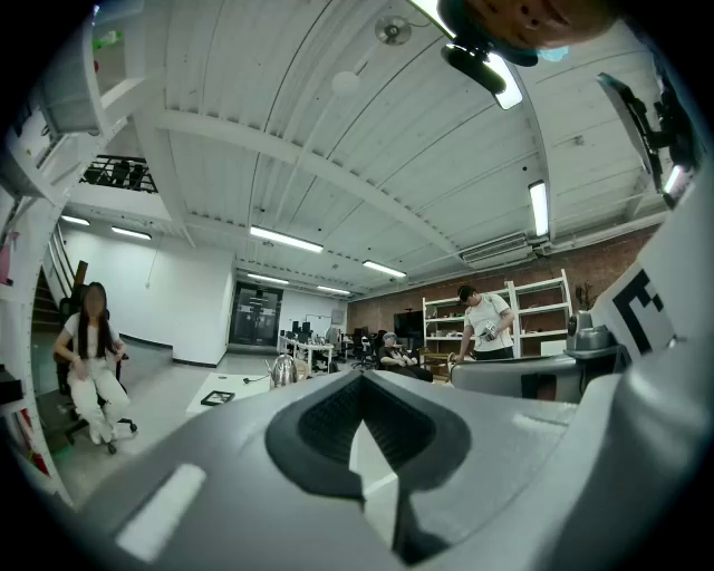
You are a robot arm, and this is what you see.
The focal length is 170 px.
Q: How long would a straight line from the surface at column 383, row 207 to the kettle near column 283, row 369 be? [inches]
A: 80.9in
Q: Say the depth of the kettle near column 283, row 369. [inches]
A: 30.9in
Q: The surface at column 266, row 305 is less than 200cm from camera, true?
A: No
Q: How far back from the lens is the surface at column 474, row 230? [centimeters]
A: 260.7cm
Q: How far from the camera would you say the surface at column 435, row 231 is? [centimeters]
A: 273.4cm
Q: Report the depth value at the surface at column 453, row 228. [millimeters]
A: 2636mm
